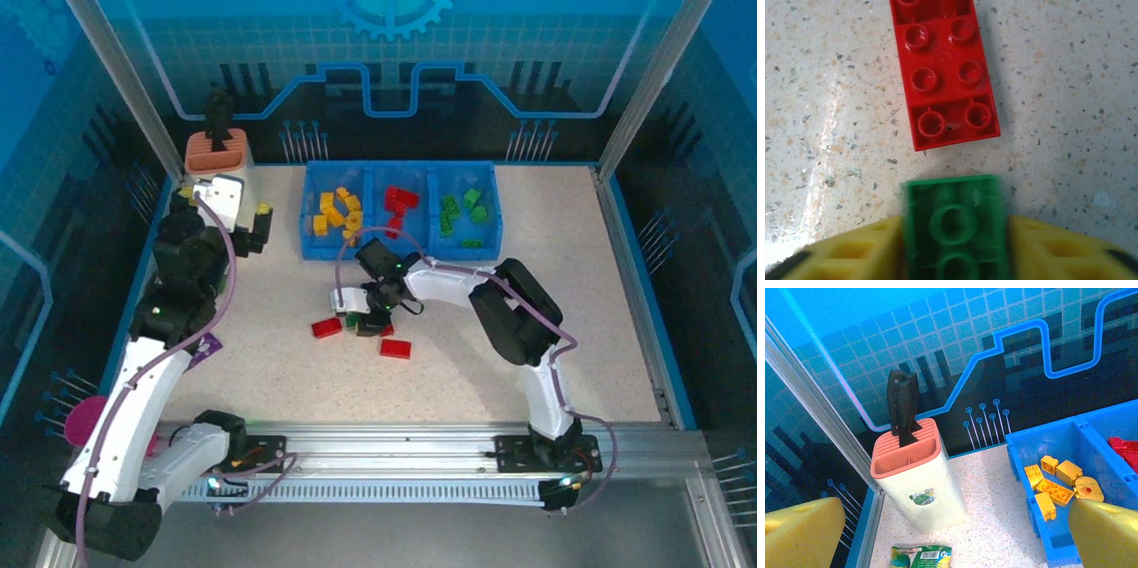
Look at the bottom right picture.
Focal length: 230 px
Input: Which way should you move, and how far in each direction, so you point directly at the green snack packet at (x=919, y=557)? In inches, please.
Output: 2.6 left; 13.5 down
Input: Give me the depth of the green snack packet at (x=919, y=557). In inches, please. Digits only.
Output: 16.9
